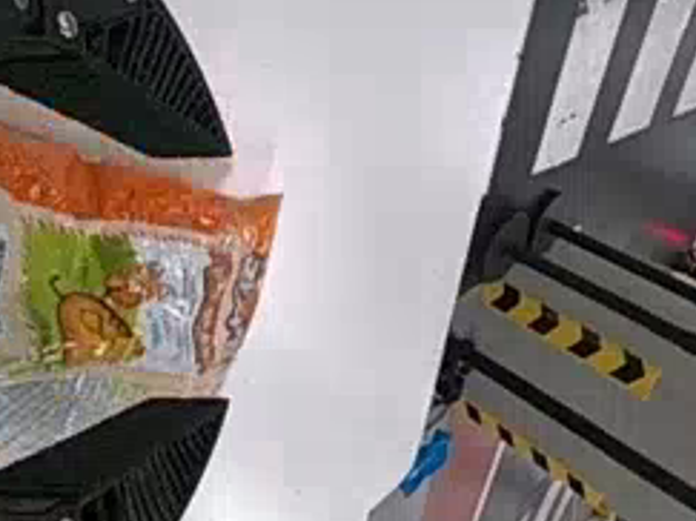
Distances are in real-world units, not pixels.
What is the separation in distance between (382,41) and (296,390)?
0.278 metres

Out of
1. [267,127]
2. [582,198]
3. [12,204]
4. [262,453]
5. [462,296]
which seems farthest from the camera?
[582,198]

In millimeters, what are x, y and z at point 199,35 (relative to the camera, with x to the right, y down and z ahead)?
(-69, -107, 308)

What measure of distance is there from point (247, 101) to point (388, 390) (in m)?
0.371

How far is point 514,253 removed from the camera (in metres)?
2.465

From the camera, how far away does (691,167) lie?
446.6 centimetres

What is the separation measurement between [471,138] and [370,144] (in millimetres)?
128

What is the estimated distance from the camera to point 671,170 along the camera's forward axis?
406.0 cm

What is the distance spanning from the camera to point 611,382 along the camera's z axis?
2274mm

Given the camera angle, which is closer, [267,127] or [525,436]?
[267,127]

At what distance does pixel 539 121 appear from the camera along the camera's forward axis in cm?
229.1

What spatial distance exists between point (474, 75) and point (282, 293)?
0.227 meters

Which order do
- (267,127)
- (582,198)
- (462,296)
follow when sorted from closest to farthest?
(267,127)
(462,296)
(582,198)

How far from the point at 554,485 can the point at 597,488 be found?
455.6 centimetres

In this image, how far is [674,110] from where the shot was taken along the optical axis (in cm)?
345.4

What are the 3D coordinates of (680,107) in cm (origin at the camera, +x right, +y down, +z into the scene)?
(198.3, -92.3, 349.5)

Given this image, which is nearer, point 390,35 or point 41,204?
point 41,204

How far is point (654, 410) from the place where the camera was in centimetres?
217.0

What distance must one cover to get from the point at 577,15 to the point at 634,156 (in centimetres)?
147.1

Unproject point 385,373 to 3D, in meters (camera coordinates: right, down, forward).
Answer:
(0.038, 0.111, 0.609)

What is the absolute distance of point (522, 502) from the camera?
223.09 inches

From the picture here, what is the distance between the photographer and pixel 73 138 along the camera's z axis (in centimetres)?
30.1

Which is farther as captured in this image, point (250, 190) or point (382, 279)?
point (382, 279)
